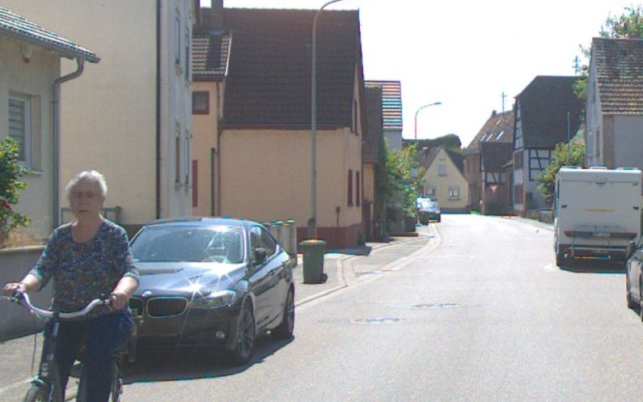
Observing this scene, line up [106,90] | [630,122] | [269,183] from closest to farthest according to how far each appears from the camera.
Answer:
[106,90] < [269,183] < [630,122]

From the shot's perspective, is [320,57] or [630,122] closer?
[320,57]

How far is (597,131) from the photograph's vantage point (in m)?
67.1

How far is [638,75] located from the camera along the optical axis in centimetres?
6616

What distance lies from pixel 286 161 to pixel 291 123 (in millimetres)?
1408

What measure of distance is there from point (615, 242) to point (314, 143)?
11.7 m

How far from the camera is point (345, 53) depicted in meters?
51.6

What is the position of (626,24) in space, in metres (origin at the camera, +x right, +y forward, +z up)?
(17.19, 72.58, 9.53)

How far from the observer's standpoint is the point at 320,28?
52436 millimetres

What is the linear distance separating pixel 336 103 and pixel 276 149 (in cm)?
284

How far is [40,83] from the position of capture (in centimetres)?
2413

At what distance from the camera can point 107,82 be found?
3034 centimetres

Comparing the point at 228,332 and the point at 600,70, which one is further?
the point at 600,70

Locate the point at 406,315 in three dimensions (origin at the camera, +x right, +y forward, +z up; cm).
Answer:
(133, 2051, -170)

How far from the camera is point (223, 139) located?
49.8m

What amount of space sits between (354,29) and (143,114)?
23.2 metres

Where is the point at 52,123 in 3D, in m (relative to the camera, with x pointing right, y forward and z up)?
(-4.85, 24.70, 1.35)

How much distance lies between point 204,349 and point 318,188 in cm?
3604

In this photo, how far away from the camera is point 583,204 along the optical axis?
116 feet

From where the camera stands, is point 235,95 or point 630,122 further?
point 630,122

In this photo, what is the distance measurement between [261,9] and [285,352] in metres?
38.7

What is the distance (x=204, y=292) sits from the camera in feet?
44.7

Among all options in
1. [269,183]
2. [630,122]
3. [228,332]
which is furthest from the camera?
[630,122]
